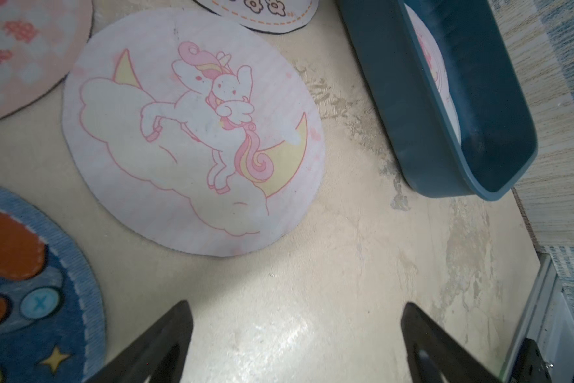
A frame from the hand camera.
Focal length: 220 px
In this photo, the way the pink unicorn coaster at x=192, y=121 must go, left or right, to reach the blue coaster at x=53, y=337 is left.
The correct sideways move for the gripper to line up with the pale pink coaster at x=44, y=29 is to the left.
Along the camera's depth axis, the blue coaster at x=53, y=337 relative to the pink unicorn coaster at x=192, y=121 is closer.
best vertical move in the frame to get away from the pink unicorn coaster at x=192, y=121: down
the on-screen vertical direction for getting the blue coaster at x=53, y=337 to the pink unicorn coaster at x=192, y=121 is up
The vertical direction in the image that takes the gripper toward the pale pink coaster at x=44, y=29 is up.
